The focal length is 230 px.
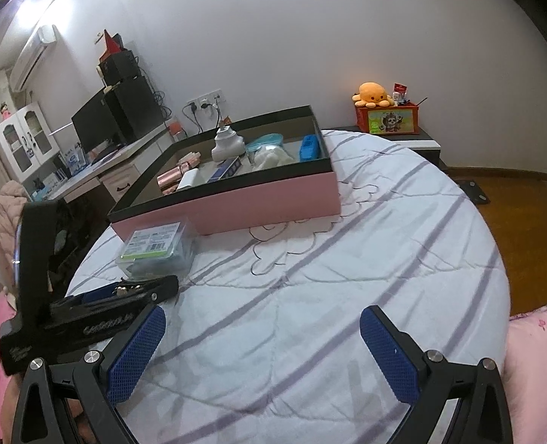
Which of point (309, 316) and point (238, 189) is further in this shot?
point (238, 189)

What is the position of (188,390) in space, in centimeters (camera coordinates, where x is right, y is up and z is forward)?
(-5.7, -11.4, 12.1)

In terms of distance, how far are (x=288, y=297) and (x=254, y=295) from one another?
1.08 inches

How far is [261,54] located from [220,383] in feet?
4.608

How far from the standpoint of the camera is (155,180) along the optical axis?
0.362 metres

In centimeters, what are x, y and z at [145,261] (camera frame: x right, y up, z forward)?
(-12.6, -3.7, 20.2)

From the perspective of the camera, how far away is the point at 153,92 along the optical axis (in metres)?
1.220

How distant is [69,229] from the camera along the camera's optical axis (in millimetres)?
1373

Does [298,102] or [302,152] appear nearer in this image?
[302,152]

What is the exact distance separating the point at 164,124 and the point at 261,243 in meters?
1.381

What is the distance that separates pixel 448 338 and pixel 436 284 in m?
0.043

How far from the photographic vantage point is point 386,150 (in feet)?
0.963

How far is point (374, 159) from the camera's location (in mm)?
282

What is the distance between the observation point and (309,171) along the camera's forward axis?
200 mm

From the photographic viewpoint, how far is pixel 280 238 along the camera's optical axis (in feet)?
0.717

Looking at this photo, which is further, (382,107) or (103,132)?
(103,132)

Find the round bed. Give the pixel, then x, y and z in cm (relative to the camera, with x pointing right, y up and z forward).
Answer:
[341,285], at (5.0, -4.5, 16.0)

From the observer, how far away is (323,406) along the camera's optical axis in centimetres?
9.8
